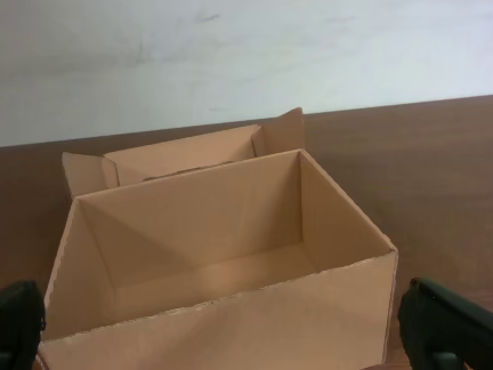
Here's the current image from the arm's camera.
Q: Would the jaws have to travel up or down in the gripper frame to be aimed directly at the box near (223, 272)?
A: You'd move down.
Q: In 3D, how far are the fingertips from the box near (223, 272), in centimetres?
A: 25.1 cm, roughly.
